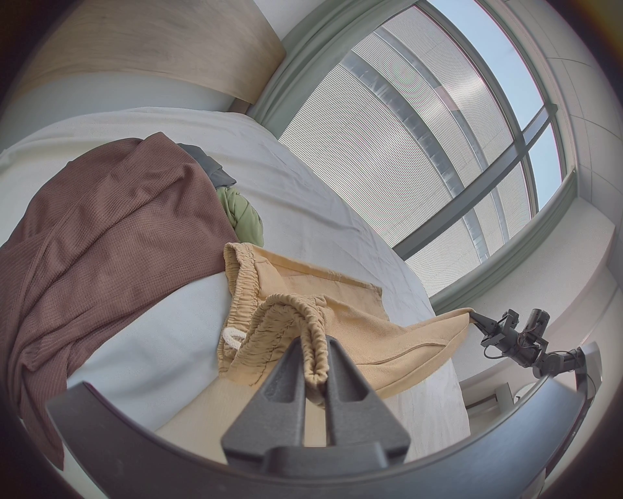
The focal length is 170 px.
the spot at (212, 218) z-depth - 206mm
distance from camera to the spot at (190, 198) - 183mm
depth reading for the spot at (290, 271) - 298mm
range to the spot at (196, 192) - 189mm
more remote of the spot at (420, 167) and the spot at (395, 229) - the spot at (395, 229)
